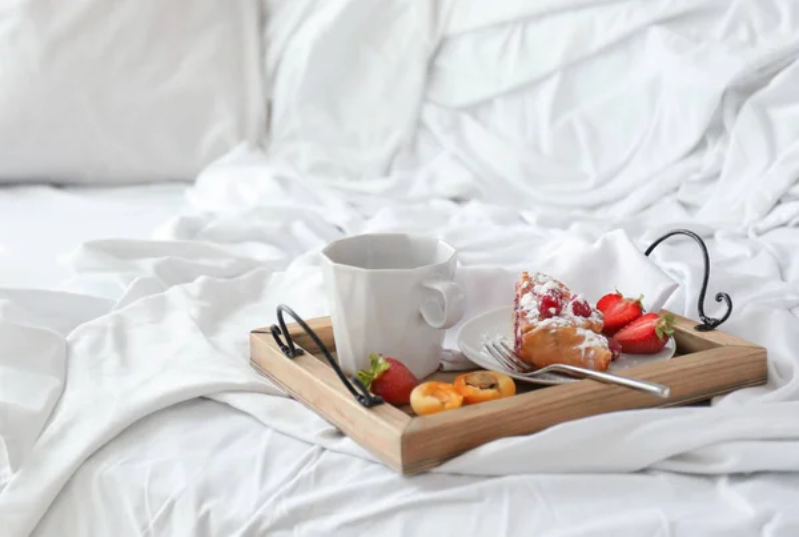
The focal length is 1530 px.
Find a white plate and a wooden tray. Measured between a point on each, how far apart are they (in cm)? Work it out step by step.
White plate: pixel (505, 331), depth ≈ 113.9 cm
Wooden tray: pixel (498, 416), depth ≈ 96.1 cm
Difference across the image ≈ 4.9 cm
Depth difference = 113.9 - 96.1 = 17.8 cm
Straight-line distance = sqrt(difference across the image^2 + depth difference^2) = sqrt(4.9^2 + 17.8^2) = 18.5 cm
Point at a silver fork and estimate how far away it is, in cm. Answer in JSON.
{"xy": [529, 372], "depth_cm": 105.2}
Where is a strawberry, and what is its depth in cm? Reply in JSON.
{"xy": [389, 380], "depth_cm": 100.9}
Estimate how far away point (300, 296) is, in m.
1.29
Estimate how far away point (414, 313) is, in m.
1.05
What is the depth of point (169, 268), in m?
1.40
